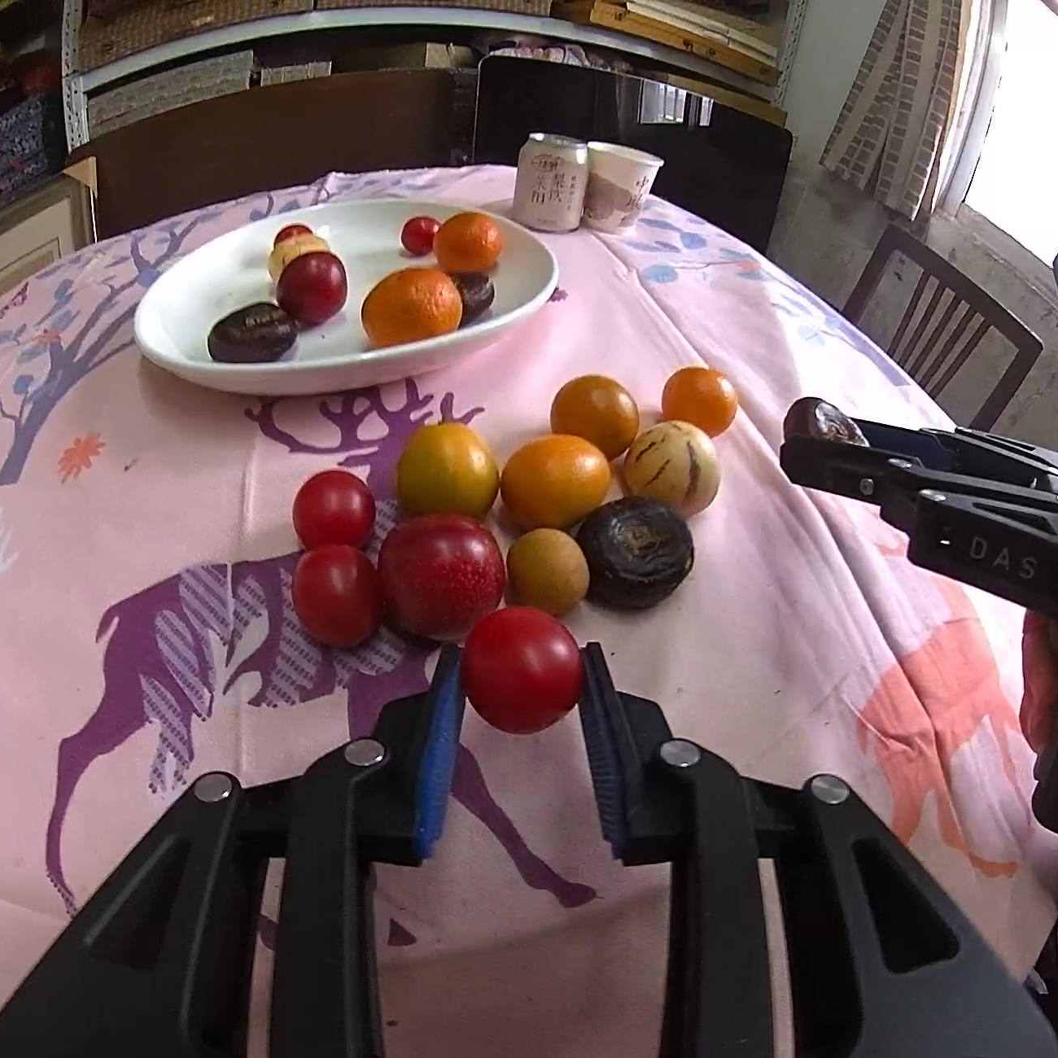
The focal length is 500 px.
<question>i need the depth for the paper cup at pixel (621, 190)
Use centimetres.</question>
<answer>37 centimetres.</answer>
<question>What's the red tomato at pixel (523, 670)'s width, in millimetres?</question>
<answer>27 millimetres.</answer>
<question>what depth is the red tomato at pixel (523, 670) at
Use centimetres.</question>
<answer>10 centimetres.</answer>
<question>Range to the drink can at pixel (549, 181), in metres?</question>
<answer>0.35 metres.</answer>
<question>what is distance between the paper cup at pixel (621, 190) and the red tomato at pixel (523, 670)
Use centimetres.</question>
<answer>44 centimetres.</answer>
